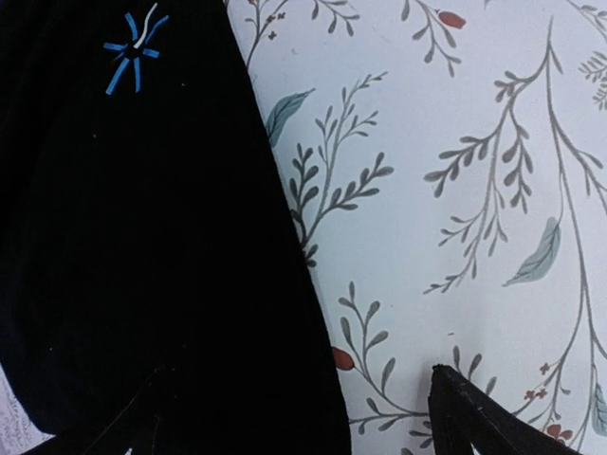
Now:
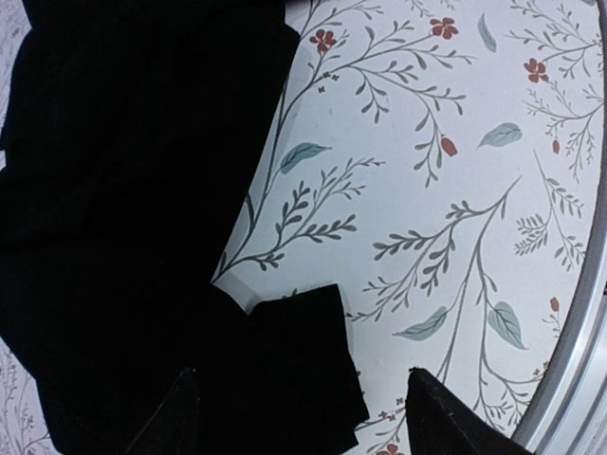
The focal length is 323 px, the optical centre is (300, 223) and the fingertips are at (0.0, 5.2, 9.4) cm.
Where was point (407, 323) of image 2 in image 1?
[516, 262]
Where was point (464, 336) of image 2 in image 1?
[592, 246]
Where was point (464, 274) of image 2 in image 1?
[555, 163]
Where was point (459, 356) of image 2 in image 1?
[597, 279]
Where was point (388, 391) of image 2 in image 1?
[526, 363]
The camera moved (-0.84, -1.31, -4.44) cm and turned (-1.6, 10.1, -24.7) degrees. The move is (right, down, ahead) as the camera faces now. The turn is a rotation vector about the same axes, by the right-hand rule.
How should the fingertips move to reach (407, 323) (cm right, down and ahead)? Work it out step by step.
Same point in image 1: (516, 262)
Lens distortion: too large to triangulate
Depth by eye ≈ 14.4 cm
Right of the camera ≈ 5.1 cm
Down from the camera ≈ 4.8 cm
From the fingertips = (right, down, depth) - fingertips = (5.1, 4.8, 14.4) - (0.0, 5.2, 9.4) = (5.1, -0.4, 5.0) cm
Would closing now pinch that exact spot? no
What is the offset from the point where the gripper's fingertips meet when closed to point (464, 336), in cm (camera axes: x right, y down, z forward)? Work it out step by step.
Same point in image 1: (592, 246)
Lens distortion: too large to triangulate
Depth by eye ≈ 13.9 cm
Right of the camera ≈ 8.1 cm
Down from the camera ≈ 5.6 cm
From the fingertips = (right, down, depth) - fingertips = (8.1, 5.6, 13.9) - (0.0, 5.2, 9.4) = (8.1, 0.4, 4.5) cm
Would closing now pinch that exact spot? no
